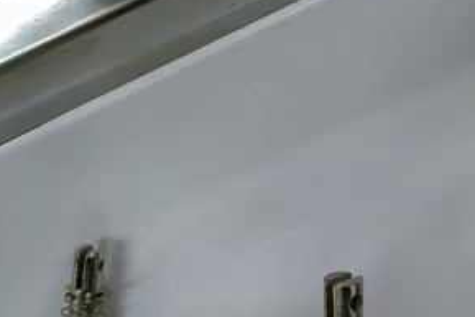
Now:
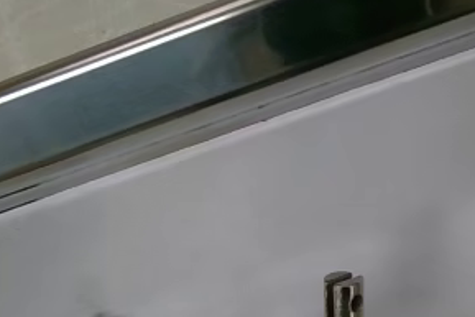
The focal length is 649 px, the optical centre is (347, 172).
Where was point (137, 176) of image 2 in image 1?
[130, 95]
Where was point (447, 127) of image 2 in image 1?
[399, 23]
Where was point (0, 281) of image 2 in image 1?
[5, 215]
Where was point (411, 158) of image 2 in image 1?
[372, 54]
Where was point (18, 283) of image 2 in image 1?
[23, 215]
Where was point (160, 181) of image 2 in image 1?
[152, 97]
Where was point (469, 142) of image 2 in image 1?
[419, 34]
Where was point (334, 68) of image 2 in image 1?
out of view
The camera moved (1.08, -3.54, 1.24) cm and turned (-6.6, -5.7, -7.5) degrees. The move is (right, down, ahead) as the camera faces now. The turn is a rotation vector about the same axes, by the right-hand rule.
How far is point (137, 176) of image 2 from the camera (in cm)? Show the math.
Match in image 1: (130, 95)
Lens distortion: small
With the camera's turn undone = (130, 95) rotated by (6.6, 5.7, 7.5) degrees = (212, -3)
Shift in y = -3 - 176 = -179 px
Pixels from centre = -3 - 172 = -175 px
Depth = (focal length * move down - pixels from centre * move ahead) / shift = (649 * (-3.54) - (-175) * 1.24) / (-179) = (-2297.46 - (-217)) / (-179) = -2080.46 / (-179) = 11.6 cm
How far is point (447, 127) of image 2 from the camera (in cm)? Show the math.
Match in image 1: (399, 23)
Lens distortion: small
With the camera's turn undone = (399, 23) rotated by (6.6, 5.7, 7.5) degrees = (493, -48)
Shift in y = -48 - 127 = -175 px
Pixels from centre = -48 - 172 = -220 px
Depth = (focal length * move down - pixels from centre * move ahead) / shift = (649 * (-3.54) - (-220) * 1.24) / (-175) = (-2297.46 - (-272.8)) / (-175) = -2024.66 / (-175) = 11.6 cm
